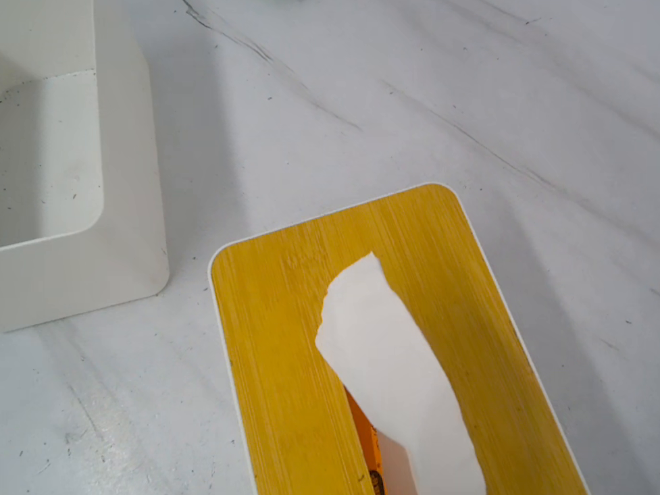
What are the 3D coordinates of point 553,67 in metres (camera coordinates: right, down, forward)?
(0.198, -0.147, 0.392)

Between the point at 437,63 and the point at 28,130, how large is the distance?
1.121 ft

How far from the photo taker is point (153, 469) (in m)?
0.278

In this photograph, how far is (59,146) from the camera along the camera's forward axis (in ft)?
1.264

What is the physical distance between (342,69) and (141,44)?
17.9cm

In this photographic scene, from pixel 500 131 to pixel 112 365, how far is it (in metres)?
0.330

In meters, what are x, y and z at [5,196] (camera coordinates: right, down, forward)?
(-0.242, -0.034, 0.369)

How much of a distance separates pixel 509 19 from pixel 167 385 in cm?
40.8

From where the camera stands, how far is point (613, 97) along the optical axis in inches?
14.77

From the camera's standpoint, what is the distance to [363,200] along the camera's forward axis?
34.6cm

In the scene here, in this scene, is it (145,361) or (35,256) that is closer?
(35,256)

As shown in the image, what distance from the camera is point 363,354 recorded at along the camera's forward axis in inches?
5.55

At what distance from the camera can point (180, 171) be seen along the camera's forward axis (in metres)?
0.367

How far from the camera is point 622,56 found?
39.4 centimetres

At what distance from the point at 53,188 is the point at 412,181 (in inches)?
10.75

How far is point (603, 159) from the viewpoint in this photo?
35.0 centimetres

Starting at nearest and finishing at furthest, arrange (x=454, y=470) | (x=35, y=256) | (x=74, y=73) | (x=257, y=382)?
(x=454, y=470) → (x=257, y=382) → (x=35, y=256) → (x=74, y=73)

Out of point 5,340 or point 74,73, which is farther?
point 74,73

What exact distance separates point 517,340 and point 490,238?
14.1 cm

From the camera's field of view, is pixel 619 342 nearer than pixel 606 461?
No

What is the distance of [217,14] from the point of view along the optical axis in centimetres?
43.8

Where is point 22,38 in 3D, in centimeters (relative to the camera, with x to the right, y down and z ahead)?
(-23.6, -15.0, 38.7)

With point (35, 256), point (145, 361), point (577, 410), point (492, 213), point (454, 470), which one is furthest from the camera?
point (492, 213)
